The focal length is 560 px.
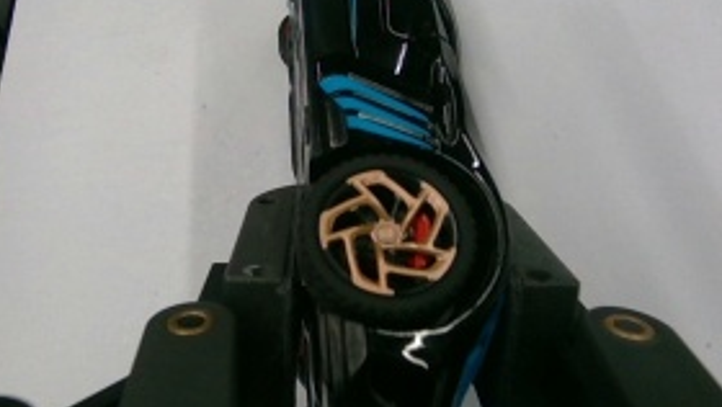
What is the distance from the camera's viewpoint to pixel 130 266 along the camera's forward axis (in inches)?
5.43

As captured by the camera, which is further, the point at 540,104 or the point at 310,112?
the point at 540,104

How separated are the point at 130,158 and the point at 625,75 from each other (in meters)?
0.139

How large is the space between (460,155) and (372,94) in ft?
0.058

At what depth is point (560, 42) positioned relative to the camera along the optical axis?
0.539 feet

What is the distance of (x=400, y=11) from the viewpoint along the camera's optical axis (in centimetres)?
10.0

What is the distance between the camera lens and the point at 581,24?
0.167 meters

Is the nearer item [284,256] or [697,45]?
[284,256]

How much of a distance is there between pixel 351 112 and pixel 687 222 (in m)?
0.091

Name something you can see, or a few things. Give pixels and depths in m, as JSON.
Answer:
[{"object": "car", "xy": [372, 14], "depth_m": 0.099}, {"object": "tan-spoked wheel", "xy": [388, 233], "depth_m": 0.080}]

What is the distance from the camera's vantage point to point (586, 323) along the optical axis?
0.072m

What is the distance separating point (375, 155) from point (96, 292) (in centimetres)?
8.8

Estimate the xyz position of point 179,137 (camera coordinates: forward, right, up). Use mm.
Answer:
(156, -52, 19)

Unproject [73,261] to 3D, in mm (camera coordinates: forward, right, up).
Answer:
(140, -74, -15)

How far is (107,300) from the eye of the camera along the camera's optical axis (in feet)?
0.440

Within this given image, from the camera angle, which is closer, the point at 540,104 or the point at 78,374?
the point at 78,374

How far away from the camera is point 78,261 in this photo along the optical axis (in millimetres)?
140

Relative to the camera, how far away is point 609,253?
13.3cm
